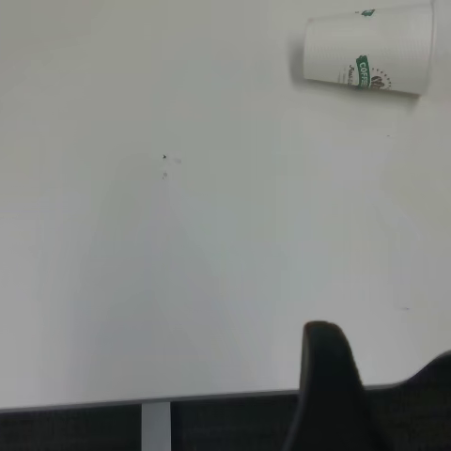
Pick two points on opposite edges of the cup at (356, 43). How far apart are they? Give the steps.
True size ≈ 11.7 cm
Endpoints: (304, 41), (431, 48)
Size in the image = √((431 - 304)² + (48 - 41)²) = 127 px
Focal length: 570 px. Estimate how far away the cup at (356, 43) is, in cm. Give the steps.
Depth = focal length × true size / size in the image = 570 × 11.7 / 127 = 52.5 cm
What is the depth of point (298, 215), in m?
0.534
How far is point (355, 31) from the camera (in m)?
0.560
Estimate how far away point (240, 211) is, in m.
0.537
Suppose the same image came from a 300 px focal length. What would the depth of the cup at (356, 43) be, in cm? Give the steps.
Depth = focal length × true size / size in the image = 300 × 11.7 / 127 = 27.6 cm
